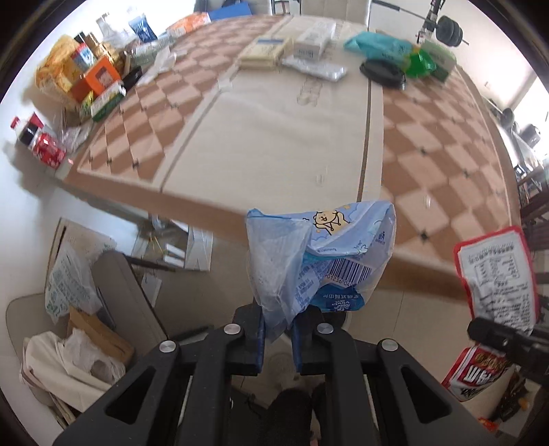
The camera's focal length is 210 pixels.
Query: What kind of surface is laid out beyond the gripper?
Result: It is a table with a plain pale middle and brown-and-cream checkered areas on either side.
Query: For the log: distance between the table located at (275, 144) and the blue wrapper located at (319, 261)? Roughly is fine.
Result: Straight line: 16 cm.
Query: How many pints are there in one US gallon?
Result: Eight pints
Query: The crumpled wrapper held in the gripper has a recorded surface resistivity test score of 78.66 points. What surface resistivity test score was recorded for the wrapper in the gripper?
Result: The recorded score was 78.66 points.
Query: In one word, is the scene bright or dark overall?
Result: Bright
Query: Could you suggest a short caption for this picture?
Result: A robotic gripper holds a crumpled wrapper in front of a cluttered table.
